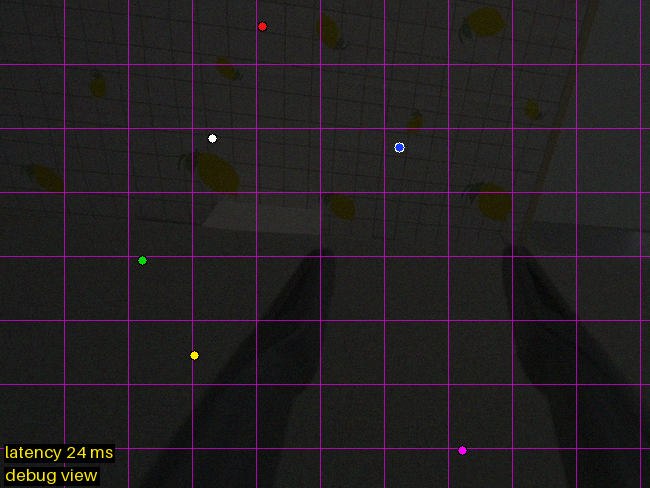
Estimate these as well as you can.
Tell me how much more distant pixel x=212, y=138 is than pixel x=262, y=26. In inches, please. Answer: ~4.8 in
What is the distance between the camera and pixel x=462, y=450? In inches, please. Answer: ~8.4 in
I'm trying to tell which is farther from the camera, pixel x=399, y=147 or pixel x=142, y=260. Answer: Pixel x=399, y=147
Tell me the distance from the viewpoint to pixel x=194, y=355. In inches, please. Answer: ~10.8 in
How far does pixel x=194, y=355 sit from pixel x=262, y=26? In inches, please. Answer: ~26.4 in
